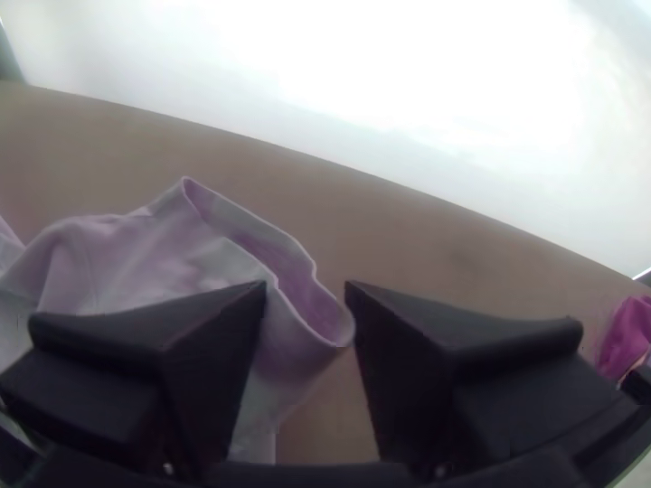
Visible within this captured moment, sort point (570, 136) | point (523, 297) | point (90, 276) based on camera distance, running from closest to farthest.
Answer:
point (90, 276) → point (523, 297) → point (570, 136)

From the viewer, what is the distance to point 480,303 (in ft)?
0.579

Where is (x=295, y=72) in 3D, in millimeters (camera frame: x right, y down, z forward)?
(-31, -183, 296)

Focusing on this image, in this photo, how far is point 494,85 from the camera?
0.276 meters

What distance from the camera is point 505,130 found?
29.3cm

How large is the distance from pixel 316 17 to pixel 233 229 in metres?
0.274

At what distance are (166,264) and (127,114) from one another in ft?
0.543

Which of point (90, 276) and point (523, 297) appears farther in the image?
point (523, 297)

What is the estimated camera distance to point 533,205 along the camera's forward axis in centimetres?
31.2

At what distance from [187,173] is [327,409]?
0.175 meters

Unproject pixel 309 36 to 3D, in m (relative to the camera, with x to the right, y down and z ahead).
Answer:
(-0.015, -0.230, 0.290)

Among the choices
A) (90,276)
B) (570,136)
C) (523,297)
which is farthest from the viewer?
(570,136)

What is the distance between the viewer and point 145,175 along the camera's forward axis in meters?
0.195

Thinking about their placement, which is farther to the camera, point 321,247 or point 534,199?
point 534,199

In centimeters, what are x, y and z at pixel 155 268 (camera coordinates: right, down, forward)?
(-9.4, 1.6, 15.5)

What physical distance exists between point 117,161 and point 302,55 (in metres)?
0.224

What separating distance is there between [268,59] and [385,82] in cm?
13.1

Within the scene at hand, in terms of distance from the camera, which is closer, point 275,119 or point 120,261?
point 120,261

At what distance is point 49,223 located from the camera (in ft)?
0.567

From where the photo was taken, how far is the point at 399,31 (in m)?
0.269

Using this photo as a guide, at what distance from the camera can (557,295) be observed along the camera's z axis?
0.590 feet

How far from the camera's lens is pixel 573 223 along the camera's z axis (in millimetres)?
305

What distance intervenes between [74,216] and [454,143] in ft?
1.204
